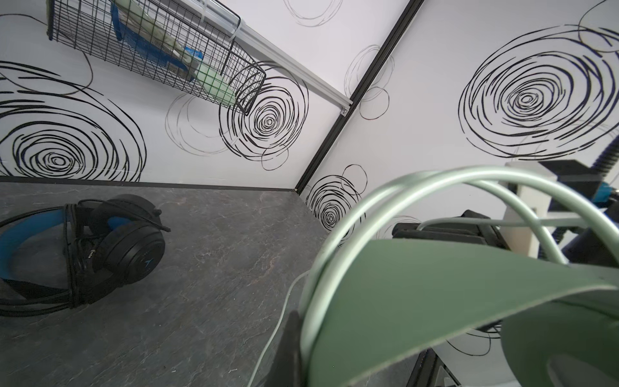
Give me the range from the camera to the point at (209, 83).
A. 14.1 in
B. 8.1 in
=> A
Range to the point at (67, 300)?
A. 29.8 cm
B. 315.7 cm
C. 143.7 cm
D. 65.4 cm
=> A
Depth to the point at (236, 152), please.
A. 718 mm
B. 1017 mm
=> A
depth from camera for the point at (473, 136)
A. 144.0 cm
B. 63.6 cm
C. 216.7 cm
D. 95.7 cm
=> B
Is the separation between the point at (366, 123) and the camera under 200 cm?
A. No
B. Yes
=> B
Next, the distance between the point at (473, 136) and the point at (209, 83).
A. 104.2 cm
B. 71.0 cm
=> B
